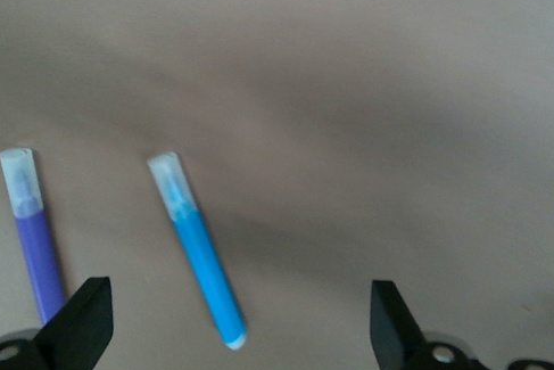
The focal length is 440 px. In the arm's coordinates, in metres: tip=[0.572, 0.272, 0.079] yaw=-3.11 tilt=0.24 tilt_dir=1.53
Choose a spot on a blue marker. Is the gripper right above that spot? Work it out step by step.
Blue marker: at (200, 254)
Where the gripper would land: (256, 185)
Gap right in the picture ≈ -0.032 m
Gap up in the picture ≈ -0.038 m
Picture right, in the arm's axes = (cos(yaw), sin(yaw)) = (cos(-3.11), sin(-3.11)) = (-1.000, -0.032)
Picture up, in the arm's axes = (-sin(yaw), cos(yaw)) = (0.032, -1.000)
Move = gap right × picture right + gap up × picture up = -0.032 × (-1.000, -0.032) + (-0.038) × (0.032, -1.000) = (0.031, 0.039) m
New position = tip + move = (0.572, 0.272) + (0.031, 0.039) = (0.603, 0.311) m
Length of the move = √(0.031² + 0.039²) = 0.050 m
Lined up (within 0.02 m)? 0.050 ≥ 0.02, so no
